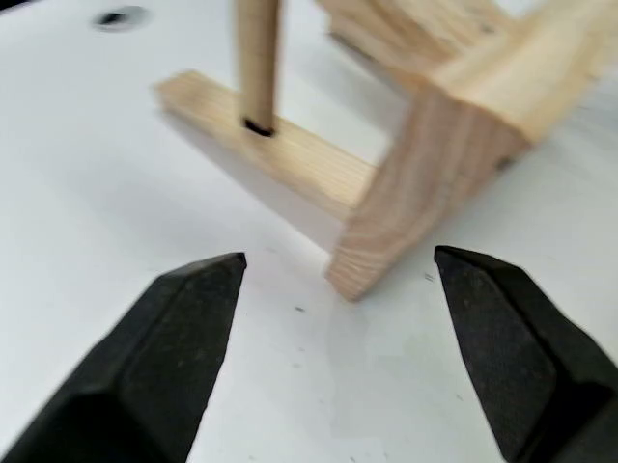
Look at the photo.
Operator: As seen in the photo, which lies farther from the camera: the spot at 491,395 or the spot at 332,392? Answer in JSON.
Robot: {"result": "spot at 332,392"}
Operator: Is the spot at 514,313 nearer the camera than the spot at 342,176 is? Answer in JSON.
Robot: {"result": true}
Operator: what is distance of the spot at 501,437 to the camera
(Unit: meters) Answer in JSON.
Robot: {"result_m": 0.064}
